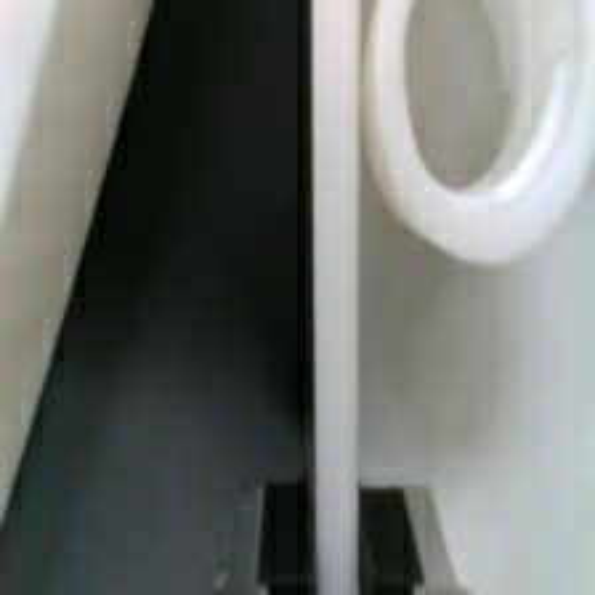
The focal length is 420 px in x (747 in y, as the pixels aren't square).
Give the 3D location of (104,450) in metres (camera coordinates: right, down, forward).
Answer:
(-0.053, 0.024, 0.113)

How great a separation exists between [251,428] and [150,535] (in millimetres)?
33

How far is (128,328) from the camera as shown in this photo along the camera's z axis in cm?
10.9

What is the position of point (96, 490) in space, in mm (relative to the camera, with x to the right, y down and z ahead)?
(-55, 30, 114)

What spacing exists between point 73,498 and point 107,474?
0.42 inches

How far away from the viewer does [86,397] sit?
11.2 cm

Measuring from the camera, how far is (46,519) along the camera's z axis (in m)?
0.12

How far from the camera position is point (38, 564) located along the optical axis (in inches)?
4.60

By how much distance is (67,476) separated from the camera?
0.374 feet

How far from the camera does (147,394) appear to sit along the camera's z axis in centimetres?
11.1

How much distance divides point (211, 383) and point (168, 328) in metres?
0.01

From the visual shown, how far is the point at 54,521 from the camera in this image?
115 mm

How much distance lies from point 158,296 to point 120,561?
0.143 ft

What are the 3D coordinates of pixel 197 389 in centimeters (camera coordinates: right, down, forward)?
(-2.7, 1.4, 11.0)

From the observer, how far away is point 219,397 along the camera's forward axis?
11.0 cm

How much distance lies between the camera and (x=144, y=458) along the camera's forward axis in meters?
0.11
